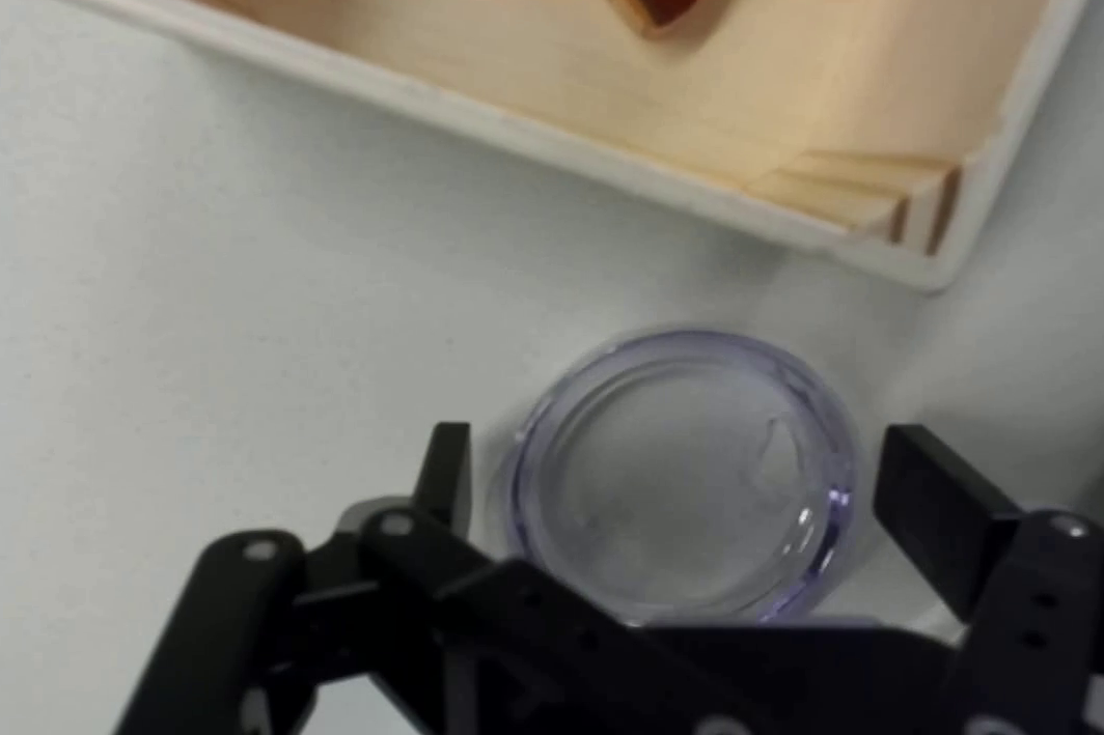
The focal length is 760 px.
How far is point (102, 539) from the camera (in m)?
0.178
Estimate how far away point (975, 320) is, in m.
0.169
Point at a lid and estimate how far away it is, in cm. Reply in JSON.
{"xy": [678, 474], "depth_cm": 17.7}
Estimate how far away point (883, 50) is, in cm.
14.3
